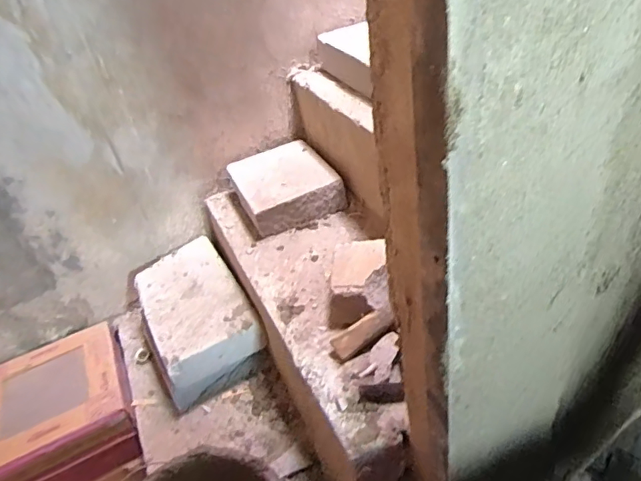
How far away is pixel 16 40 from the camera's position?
0.971 m

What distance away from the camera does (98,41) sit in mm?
996

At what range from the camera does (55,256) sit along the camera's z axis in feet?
3.933

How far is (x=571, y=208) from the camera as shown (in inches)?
14.42

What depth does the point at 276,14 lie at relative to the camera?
113.1 centimetres

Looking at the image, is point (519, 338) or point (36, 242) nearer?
point (519, 338)

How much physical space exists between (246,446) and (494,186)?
81.1cm

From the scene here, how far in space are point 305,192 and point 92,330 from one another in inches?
25.77

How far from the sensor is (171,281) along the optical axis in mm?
1188

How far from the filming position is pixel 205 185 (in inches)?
49.71

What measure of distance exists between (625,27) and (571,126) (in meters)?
0.063

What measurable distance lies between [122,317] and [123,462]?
36.3 cm

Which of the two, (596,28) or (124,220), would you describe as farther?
(124,220)

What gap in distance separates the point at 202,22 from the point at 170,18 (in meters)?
0.063

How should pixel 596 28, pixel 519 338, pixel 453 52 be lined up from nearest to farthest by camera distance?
1. pixel 453 52
2. pixel 596 28
3. pixel 519 338

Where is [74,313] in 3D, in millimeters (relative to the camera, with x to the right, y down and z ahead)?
(-606, 181, 1294)

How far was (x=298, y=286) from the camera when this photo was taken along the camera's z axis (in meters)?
0.956

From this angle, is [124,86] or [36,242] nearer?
[124,86]

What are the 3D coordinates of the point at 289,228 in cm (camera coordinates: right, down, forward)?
(-6.6, -2.7, 110.1)

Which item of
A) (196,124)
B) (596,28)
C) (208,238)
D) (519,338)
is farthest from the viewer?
(208,238)

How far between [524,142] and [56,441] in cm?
109.1

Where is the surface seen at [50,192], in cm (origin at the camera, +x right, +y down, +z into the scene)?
(-57.0, -10.2, 111.1)

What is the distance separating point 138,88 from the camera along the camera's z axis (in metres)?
1.050
